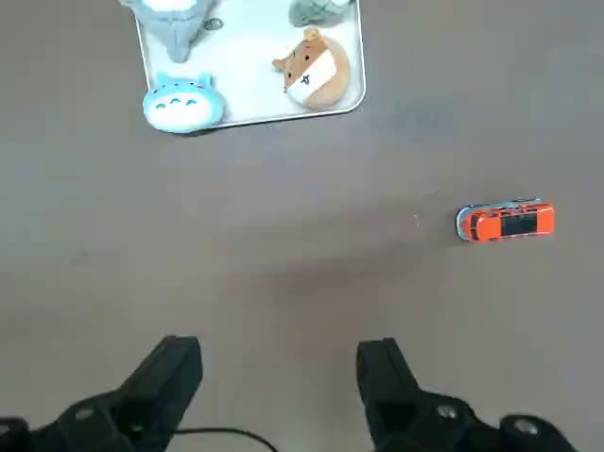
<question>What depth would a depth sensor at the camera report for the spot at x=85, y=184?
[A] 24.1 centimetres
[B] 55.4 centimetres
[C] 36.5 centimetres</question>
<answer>[B] 55.4 centimetres</answer>
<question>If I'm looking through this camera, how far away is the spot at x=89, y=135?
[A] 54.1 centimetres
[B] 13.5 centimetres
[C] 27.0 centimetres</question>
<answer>[A] 54.1 centimetres</answer>
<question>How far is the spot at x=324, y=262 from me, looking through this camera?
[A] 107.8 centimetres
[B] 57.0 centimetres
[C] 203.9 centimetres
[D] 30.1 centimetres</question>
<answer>[B] 57.0 centimetres</answer>
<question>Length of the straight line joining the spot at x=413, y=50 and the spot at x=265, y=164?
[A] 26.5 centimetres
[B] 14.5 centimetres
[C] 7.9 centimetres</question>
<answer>[A] 26.5 centimetres</answer>
